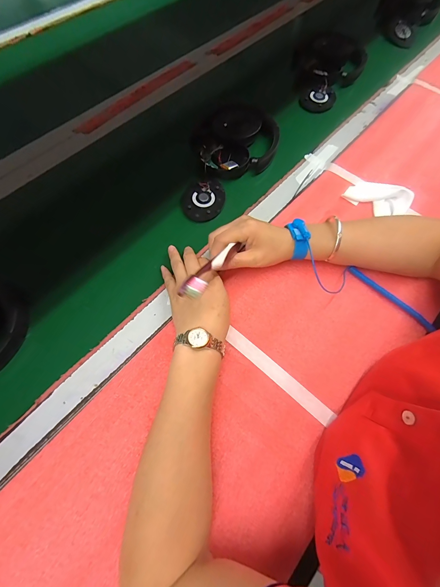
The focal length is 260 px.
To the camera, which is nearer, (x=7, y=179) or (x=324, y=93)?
(x=7, y=179)

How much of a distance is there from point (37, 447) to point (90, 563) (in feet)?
0.42

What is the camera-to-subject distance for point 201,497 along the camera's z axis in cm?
23.2

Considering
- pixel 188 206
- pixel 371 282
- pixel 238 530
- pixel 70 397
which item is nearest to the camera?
pixel 238 530

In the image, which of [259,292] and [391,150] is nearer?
[259,292]

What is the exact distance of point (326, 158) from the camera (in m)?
0.49

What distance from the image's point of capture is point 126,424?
302 mm

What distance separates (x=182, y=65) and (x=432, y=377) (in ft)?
2.35

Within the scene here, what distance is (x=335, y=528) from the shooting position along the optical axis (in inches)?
8.44

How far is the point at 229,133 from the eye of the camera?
46.5 centimetres

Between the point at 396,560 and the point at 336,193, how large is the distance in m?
0.45

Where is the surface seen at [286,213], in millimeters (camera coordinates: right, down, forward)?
(108, -129, 425)

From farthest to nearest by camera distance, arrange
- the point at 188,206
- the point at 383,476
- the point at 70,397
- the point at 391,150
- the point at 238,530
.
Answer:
the point at 391,150, the point at 188,206, the point at 70,397, the point at 238,530, the point at 383,476

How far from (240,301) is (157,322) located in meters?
0.12

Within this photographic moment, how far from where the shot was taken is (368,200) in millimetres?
435

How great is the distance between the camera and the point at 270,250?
0.34 metres

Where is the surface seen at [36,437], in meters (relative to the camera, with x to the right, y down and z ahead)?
(-0.212, 0.167, 0.304)

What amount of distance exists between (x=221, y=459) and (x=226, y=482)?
0.89 inches

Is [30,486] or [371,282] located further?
[371,282]

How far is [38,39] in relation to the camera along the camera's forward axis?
24.08 inches

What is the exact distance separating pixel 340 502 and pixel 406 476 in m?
0.06

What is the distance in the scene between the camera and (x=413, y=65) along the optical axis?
60.7 cm

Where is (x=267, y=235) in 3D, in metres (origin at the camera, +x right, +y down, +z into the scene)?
(0.060, -0.073, 0.331)
